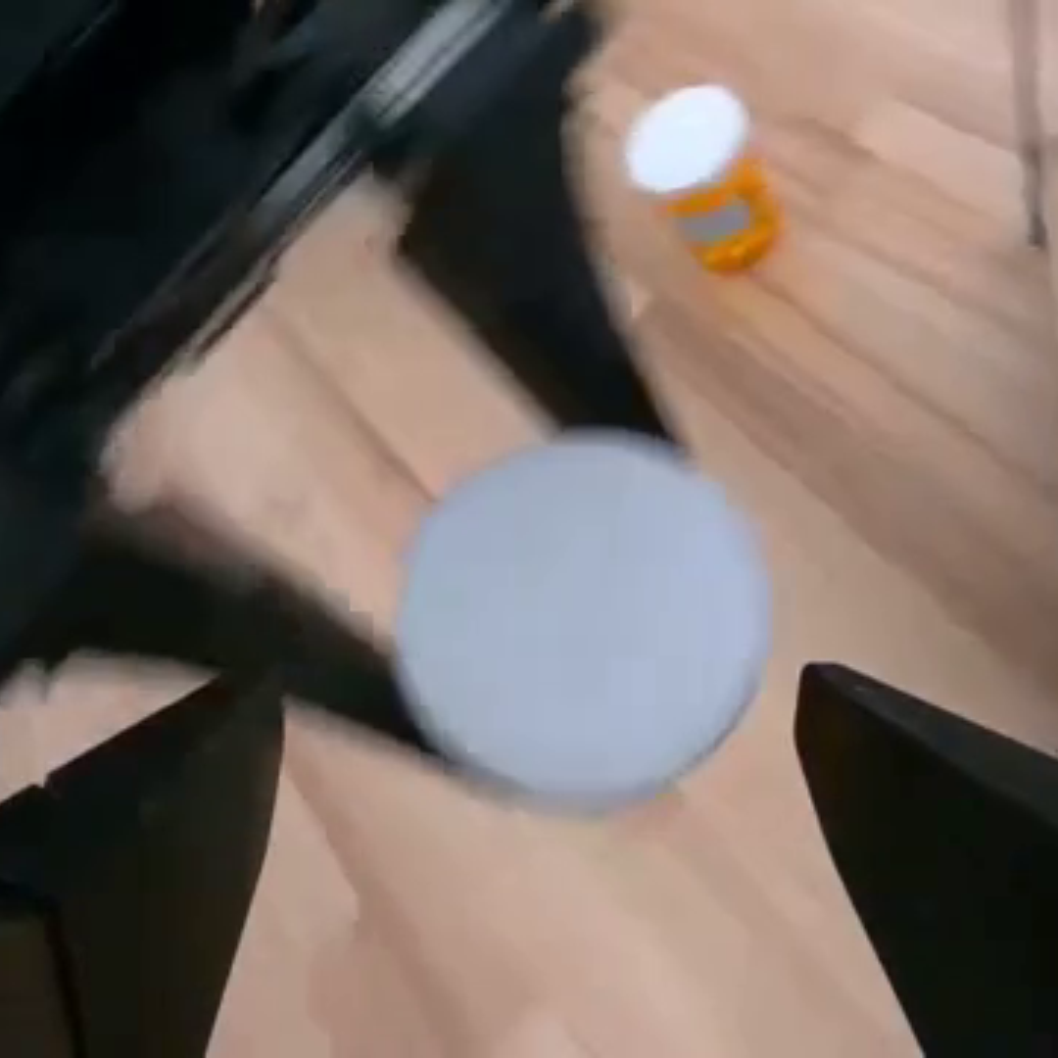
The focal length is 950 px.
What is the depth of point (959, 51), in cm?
37.5
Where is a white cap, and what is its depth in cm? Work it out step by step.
Location: (580, 621)
Endpoints: (583, 433), (583, 806)
Size in the image = 806 - 433 = 373 px
Real size ≈ 4.5 cm
Distance from the camera = focal length * real size / size in the image = 950 * 4.5 / 373 = 11.5 cm
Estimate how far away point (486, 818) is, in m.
0.388
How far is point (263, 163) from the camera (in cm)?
11.4
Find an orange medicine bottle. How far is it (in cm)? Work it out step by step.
Location: (692, 166)
Endpoints: (672, 96), (730, 269)
Size in the image = sqrt((730 - 672)^2 + (269 - 96)^2) = 182 px
Real size ≈ 7.3 cm
Distance from the camera = focal length * real size / size in the image = 950 * 7.3 / 182 = 38.1 cm
